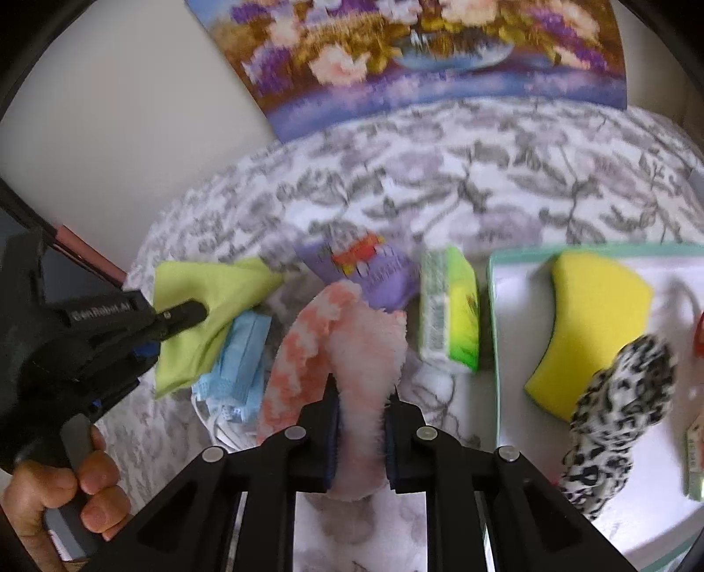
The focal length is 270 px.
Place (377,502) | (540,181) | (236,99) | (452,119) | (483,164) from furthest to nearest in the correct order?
1. (236,99)
2. (452,119)
3. (483,164)
4. (540,181)
5. (377,502)

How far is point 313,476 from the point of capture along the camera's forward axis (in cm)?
6.5

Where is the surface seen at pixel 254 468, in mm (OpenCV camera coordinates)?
(-31, 48, 68)

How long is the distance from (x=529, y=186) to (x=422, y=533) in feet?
0.919

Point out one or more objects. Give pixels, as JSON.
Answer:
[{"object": "curved yellow sponge", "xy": [590, 320]}, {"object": "flower painting", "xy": [418, 57]}]

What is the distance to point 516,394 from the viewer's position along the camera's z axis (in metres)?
0.136

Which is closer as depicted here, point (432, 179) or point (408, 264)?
point (408, 264)

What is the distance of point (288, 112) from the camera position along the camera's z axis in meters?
0.340

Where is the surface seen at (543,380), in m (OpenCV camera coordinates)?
(0.094, 0.036, 0.110)

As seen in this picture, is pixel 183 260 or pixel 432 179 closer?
pixel 432 179

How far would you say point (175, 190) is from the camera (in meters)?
0.563

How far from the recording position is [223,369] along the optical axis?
0.163 meters

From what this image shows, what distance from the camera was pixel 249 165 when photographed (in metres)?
0.418

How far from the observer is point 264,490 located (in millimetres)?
54

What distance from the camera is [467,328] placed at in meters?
0.140

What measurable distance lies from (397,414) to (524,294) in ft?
0.414

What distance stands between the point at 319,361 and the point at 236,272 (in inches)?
4.82

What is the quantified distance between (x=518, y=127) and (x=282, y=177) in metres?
0.316
